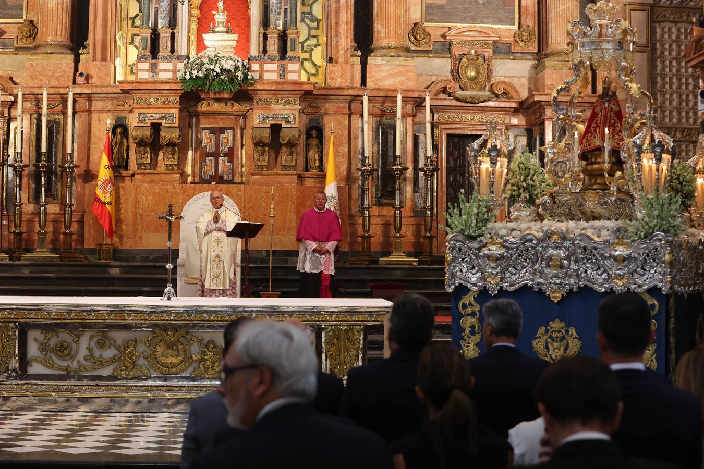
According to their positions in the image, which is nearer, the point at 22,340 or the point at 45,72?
the point at 22,340

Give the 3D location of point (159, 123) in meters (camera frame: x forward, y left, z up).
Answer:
(15.50, 3.20, 1.85)

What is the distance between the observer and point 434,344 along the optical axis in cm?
328

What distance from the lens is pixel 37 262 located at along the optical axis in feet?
46.0

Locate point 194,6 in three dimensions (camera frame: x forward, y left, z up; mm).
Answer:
(16531, 2793, 4053)

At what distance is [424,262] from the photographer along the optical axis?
48.4 feet

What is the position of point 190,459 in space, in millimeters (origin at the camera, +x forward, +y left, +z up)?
(3771, 656, -914)

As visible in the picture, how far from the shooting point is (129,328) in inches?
330

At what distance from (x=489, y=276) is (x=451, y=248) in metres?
0.39

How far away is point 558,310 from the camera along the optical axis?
7.55 metres

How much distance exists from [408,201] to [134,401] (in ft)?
28.1

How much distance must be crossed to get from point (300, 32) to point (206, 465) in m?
14.7

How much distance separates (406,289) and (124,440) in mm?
6835

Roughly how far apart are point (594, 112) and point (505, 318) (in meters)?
5.75

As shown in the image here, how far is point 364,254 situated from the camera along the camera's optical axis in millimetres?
15016

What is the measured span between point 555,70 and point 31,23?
945cm

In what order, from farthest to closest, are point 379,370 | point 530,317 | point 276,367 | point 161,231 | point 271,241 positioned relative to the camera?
point 161,231, point 271,241, point 530,317, point 379,370, point 276,367

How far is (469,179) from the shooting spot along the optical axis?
16.8 metres

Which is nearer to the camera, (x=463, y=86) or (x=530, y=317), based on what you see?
(x=530, y=317)

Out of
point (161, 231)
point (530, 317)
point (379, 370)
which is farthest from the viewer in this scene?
point (161, 231)

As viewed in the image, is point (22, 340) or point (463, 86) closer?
point (22, 340)

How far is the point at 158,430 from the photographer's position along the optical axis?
780 cm

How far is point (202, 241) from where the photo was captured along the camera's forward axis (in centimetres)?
1200
